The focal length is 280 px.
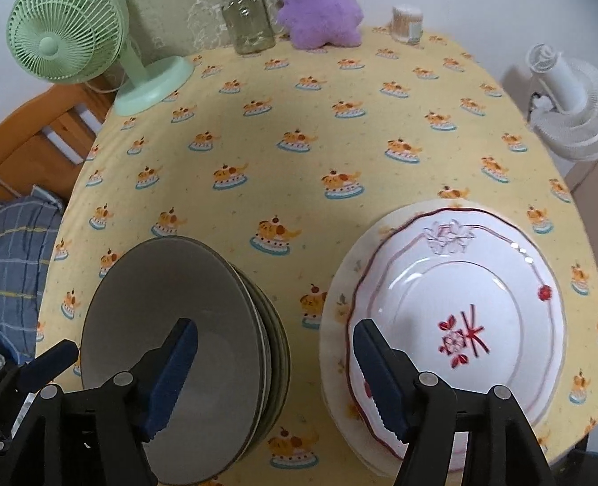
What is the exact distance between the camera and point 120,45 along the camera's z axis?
0.826 ft

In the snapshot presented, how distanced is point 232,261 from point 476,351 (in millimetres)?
213

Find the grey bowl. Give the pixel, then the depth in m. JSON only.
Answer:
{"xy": [169, 285], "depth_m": 0.130}

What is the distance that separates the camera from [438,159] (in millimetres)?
257

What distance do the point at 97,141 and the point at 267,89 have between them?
1.000 feet

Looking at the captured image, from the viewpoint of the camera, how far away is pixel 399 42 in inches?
14.80

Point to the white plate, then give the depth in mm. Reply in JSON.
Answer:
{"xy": [468, 312], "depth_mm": 169}

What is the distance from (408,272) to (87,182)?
425mm

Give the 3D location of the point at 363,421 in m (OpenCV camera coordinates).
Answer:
(0.040, 0.103, 0.133)

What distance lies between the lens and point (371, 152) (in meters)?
0.27

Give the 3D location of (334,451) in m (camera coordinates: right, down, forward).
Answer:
(0.030, 0.153, 0.159)

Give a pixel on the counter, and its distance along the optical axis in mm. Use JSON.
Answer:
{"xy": [299, 169], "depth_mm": 269}

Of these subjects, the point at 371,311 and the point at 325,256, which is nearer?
the point at 371,311

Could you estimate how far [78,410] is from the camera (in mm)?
53

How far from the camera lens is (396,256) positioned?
171 mm

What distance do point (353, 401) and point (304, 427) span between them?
6.1cm

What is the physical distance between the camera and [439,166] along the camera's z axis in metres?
0.25

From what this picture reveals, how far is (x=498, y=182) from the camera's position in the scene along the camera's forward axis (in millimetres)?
239

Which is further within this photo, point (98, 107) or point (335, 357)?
point (98, 107)

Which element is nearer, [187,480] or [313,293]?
[187,480]
